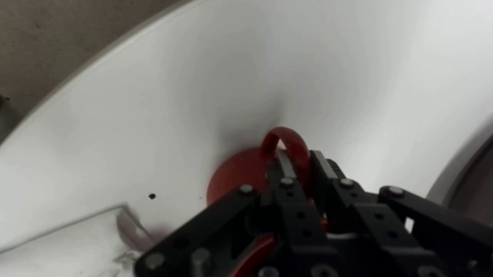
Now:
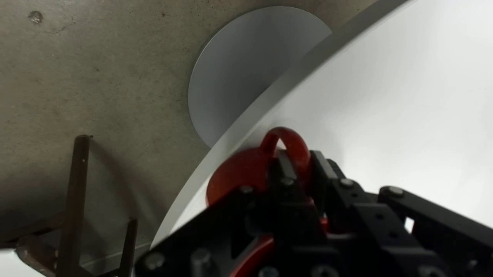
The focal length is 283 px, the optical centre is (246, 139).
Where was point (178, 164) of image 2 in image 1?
hidden
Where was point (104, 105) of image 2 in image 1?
[34, 67]
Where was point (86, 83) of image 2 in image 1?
[19, 36]
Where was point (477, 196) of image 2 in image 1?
hidden
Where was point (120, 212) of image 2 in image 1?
hidden
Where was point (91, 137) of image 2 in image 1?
[7, 99]
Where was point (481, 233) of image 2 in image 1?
on the gripper
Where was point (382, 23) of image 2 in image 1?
out of view
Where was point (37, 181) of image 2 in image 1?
out of view
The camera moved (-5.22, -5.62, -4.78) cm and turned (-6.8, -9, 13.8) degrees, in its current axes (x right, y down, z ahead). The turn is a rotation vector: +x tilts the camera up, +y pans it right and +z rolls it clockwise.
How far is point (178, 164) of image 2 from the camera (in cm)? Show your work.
Same point in image 1: hidden, so can't triangulate
Depth by eye ≈ 110.1 cm
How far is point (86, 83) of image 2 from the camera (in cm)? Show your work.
Same point in image 1: (19, 36)
Lens distortion: small
Without the rotation = (19, 36) rotated by (6.8, 9, -13.8) degrees = (58, 59)
Shift in x = 58 − 86 = -28 px
Pixels from centre = 58 − 246 = -188 px
Depth = (focal length × move right − pixels from centre × move ahead) / shift = (283 × (-5.22) − (-188) × (-4.78)) / (-28) = (-1477.26 − 898.64) / (-28) = -2375.9 / (-28) = 84.9 cm
